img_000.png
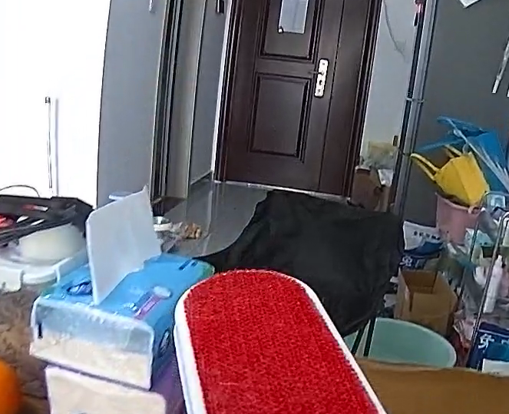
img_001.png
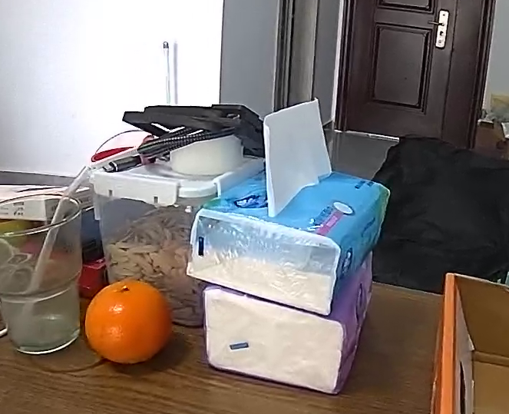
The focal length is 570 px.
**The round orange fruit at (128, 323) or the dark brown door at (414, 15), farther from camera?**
The dark brown door.

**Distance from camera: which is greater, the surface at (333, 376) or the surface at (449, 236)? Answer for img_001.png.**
The surface at (449, 236).

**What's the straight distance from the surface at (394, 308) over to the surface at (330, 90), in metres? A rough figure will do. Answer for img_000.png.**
2.6 metres.

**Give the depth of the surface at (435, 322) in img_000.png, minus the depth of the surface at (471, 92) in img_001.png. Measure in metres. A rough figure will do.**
-2.2 metres.

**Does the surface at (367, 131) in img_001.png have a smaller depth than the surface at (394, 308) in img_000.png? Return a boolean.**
False

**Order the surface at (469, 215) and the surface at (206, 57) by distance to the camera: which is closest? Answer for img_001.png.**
The surface at (469, 215).

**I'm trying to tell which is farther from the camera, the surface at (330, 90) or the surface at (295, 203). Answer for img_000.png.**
The surface at (330, 90).

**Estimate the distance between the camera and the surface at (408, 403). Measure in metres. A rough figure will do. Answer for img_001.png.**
0.4 metres.

